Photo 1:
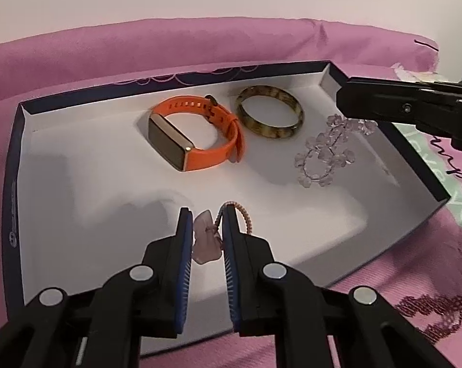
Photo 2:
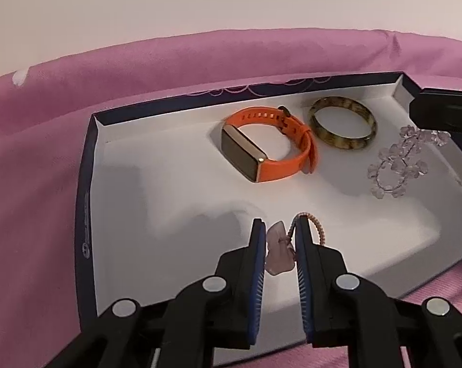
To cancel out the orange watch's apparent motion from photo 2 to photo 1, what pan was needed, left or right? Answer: Left
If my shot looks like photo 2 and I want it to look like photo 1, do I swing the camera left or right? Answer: Right
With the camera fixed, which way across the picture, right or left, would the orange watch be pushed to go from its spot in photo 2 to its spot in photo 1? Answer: Left
